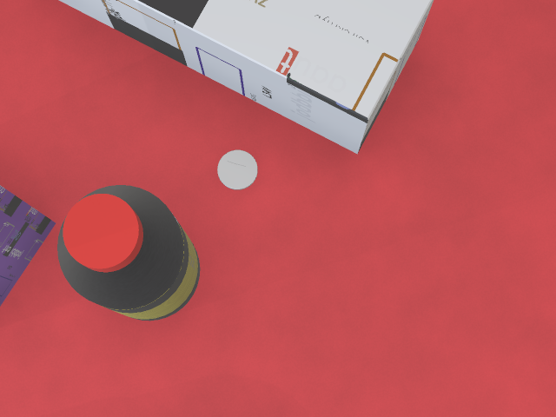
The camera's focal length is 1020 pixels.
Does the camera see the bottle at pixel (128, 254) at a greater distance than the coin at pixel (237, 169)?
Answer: no
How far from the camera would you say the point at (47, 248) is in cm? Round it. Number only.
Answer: 55
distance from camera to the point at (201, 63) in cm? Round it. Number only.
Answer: 54
